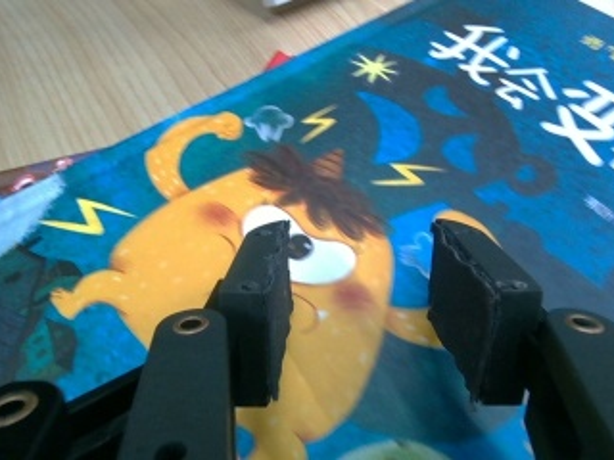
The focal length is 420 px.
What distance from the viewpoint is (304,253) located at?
0.12 metres

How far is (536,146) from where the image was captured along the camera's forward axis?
0.436 feet

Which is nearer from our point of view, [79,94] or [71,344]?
[71,344]

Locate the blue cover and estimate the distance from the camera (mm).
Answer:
(325, 259), 116 mm

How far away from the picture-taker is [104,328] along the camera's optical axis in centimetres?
11.0

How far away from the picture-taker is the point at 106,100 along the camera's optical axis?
0.20 m

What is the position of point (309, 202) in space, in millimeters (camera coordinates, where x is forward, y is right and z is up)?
(127, 1, 8)

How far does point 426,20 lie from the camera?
0.568 ft

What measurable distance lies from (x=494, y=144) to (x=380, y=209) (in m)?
0.05

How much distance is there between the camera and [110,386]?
67 millimetres

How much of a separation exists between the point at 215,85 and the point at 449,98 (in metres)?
0.11

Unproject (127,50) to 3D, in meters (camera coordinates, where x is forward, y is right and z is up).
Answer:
(0.223, -0.094, 0.094)

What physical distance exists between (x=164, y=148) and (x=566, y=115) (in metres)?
0.14

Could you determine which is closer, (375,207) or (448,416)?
(448,416)

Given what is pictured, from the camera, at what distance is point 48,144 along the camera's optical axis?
190 mm

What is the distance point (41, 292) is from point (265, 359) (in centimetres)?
8.0

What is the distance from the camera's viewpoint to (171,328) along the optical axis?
2.62 inches

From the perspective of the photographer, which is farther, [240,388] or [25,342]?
[25,342]
